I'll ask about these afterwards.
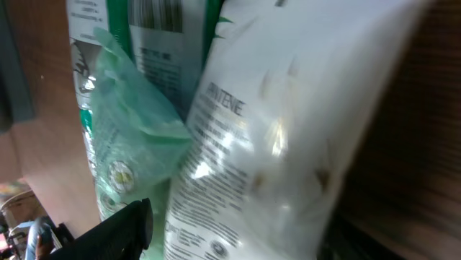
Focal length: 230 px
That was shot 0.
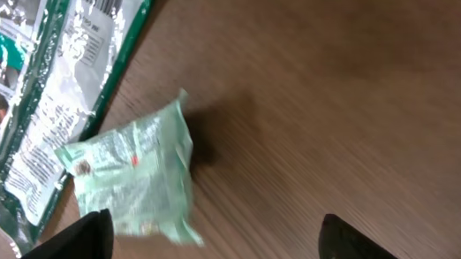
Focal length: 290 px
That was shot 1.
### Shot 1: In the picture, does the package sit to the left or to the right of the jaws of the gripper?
left

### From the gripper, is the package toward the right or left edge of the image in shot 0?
right

